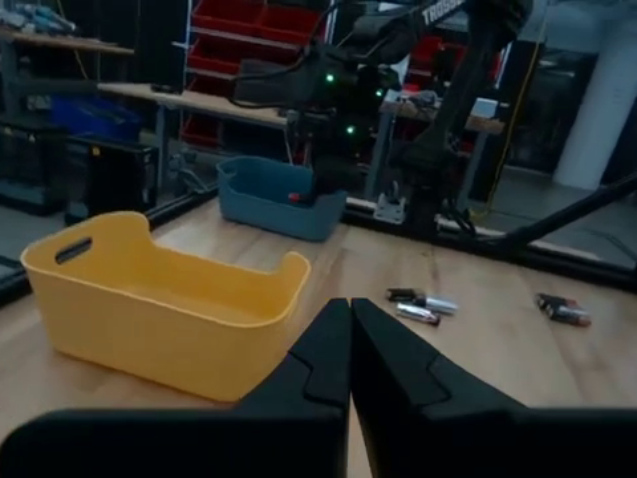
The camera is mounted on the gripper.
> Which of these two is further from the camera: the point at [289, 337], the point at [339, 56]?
The point at [339, 56].
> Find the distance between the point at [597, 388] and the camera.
~16.7 in.
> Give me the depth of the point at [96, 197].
~96.0 in.
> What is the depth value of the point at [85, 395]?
~11.8 in.
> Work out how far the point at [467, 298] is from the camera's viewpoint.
~22.4 in.
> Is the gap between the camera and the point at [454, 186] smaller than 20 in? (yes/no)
No.
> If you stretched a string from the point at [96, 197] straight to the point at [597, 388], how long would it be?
~101.4 in.
